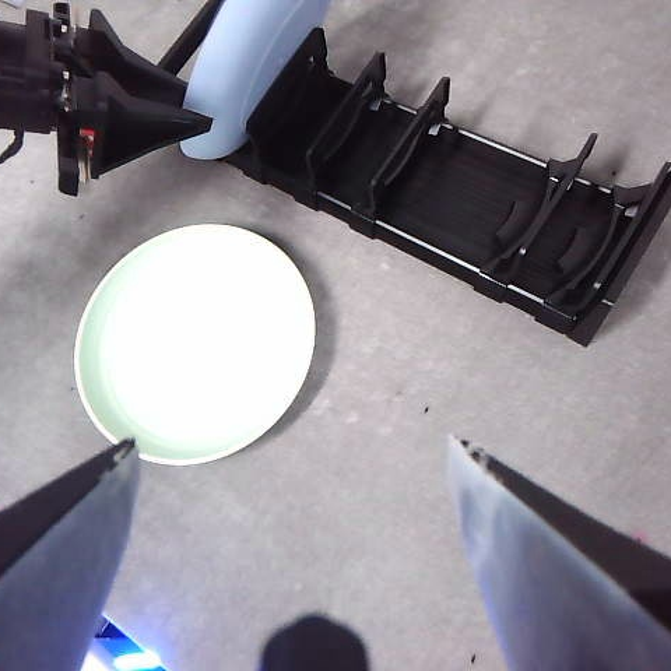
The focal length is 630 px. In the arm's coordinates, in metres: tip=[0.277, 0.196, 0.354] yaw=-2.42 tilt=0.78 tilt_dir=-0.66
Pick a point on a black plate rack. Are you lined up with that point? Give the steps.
Black plate rack: pixel (478, 174)
Spot straight below the gripper: (389, 552)
Gap right in the image ≈ 0.084 m
Gap up in the image ≈ 0.290 m
Image right, in the arm's axes = (cos(yaw), sin(yaw)) = (cos(-2.42), sin(-2.42)) = (-0.751, -0.661)
Image up, in the arm's axes = (-sin(yaw), cos(yaw)) = (0.661, -0.751)
Move = gap right · image right + gap up · image up = 0.084 · (-0.751, -0.661) + 0.290 · (0.661, -0.751) = (0.129, -0.273) m
Goal = tip + move = (0.277, 0.196) + (0.129, -0.273) = (0.406, -0.077) m
Distance to move = √(0.129² + (-0.273)²) = 0.302 m
Lined up (within 0.02 m)? 0.302 ≥ 0.02, so no
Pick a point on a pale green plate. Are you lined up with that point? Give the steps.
Pale green plate: pixel (197, 344)
Spot straight below the gripper: (389, 552)
Gap right in the image ≈ -0.151 m
Gap up in the image ≈ 0.163 m
Image right, in the arm's axes = (cos(yaw), sin(yaw)) = (cos(-2.42), sin(-2.42)) = (-0.751, -0.661)
Image up, in the arm's axes = (-sin(yaw), cos(yaw)) = (0.661, -0.751)
Move = gap right · image right + gap up · image up = -0.151 · (-0.751, -0.661) + 0.163 · (0.661, -0.751) = (0.221, -0.023) m
Goal = tip + move = (0.277, 0.196) + (0.221, -0.023) = (0.498, 0.173) m
Distance to move = √(0.221² + (-0.023)²) = 0.222 m
Lined up (within 0.02 m)? 0.222 ≥ 0.02, so no
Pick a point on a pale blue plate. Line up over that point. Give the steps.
Pale blue plate: pixel (245, 63)
Spot straight below the gripper: (389, 552)
Gap right in the image ≈ -0.078 m
Gap up in the image ≈ 0.307 m
Image right, in the arm's axes = (cos(yaw), sin(yaw)) = (cos(-2.42), sin(-2.42)) = (-0.751, -0.661)
Image up, in the arm's axes = (-sin(yaw), cos(yaw)) = (0.661, -0.751)
Move = gap right · image right + gap up · image up = -0.078 · (-0.751, -0.661) + 0.307 · (0.661, -0.751) = (0.262, -0.179) m
Goal = tip + move = (0.277, 0.196) + (0.262, -0.179) = (0.539, 0.017) m
Distance to move = √(0.262² + (-0.179)²) = 0.317 m
Lined up already (within 0.02 m)? 0.317 ≥ 0.02, so no
